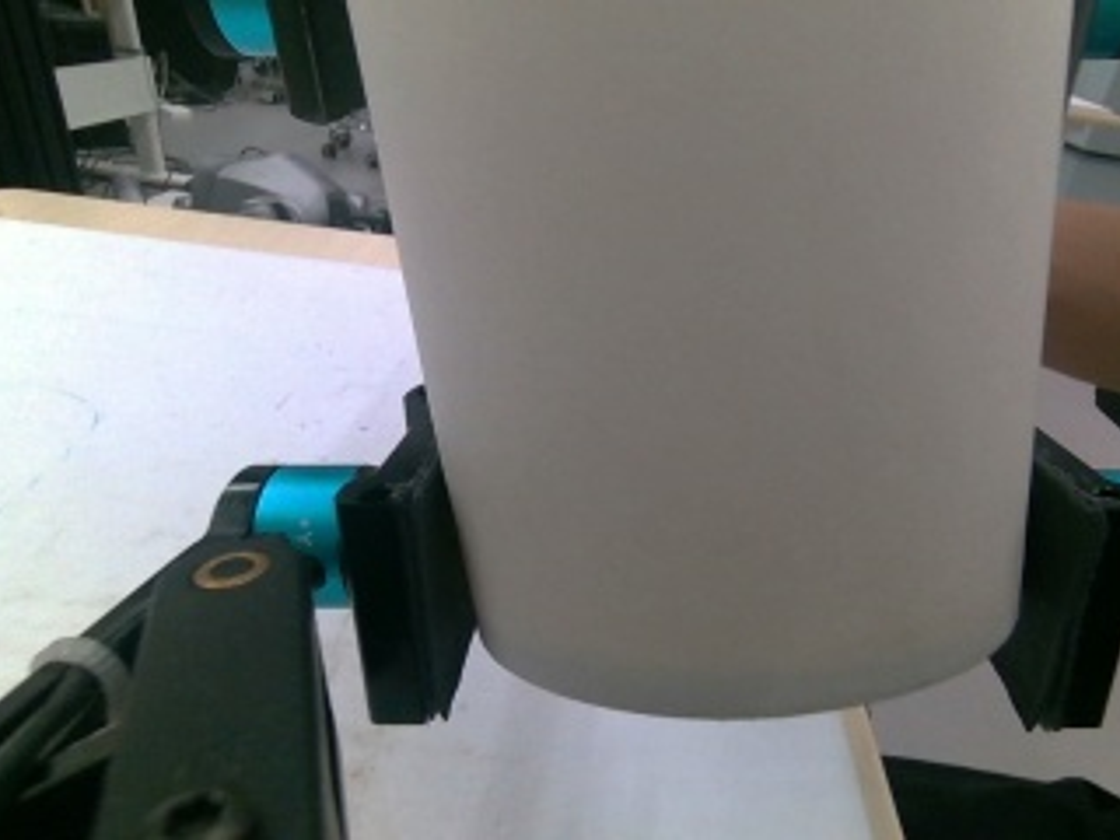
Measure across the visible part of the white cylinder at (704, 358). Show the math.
Real size: about 5.7 cm
Edge pixels: (425, 358), (1037, 358)
Size in pixels = 1037 - 425 = 612 px
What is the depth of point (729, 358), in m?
0.060
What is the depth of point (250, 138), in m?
3.025
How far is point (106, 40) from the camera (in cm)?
238.7
